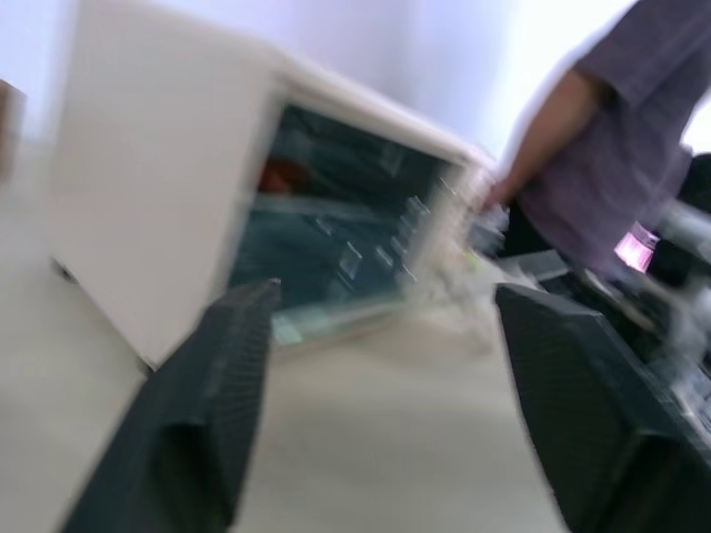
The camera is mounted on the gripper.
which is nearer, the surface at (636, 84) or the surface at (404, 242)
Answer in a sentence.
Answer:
The surface at (404, 242) is closer.
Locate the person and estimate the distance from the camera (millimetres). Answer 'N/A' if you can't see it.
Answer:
(599, 146), 944mm
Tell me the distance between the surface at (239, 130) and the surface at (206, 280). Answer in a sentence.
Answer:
That's roughly 75mm.
